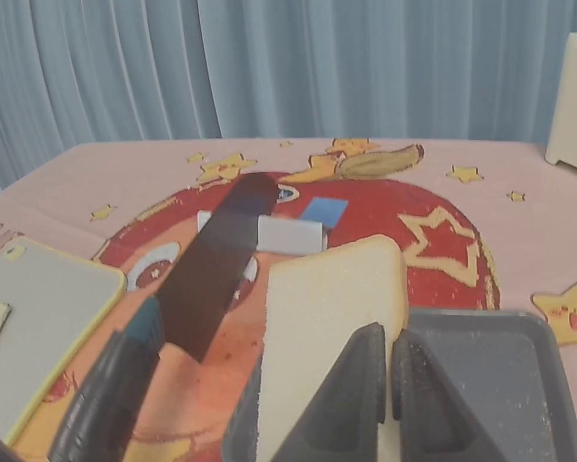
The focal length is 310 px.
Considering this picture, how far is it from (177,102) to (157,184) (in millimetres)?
867

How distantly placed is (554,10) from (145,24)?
132.1 centimetres

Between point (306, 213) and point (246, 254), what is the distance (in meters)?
0.078

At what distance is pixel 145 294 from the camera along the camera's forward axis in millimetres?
249

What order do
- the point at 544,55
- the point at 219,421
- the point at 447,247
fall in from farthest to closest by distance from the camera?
the point at 544,55 > the point at 447,247 > the point at 219,421

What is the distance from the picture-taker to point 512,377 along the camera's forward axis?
12.1 centimetres

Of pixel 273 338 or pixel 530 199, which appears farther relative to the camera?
pixel 530 199

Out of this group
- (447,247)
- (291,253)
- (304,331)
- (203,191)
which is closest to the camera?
(304,331)

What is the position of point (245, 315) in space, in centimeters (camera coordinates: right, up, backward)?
(-3.0, -5.6, -21.3)

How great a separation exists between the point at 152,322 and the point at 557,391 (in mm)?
188

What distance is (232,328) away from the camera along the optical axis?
0.677ft

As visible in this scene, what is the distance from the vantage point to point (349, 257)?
106 mm

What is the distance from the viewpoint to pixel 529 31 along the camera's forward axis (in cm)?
52.4

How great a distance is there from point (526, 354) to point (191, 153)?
50.3cm

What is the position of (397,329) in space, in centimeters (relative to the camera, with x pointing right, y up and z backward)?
(3.0, -3.0, -8.6)

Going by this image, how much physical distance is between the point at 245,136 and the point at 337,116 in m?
0.349

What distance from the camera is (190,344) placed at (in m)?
0.178

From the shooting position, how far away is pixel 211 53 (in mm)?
916

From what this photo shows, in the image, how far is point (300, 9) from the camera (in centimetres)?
79.1

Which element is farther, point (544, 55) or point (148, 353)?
point (544, 55)

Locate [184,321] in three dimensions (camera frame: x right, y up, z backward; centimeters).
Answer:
(-5.7, -4.9, -17.1)

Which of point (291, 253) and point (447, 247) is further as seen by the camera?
point (291, 253)

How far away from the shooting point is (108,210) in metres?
0.384
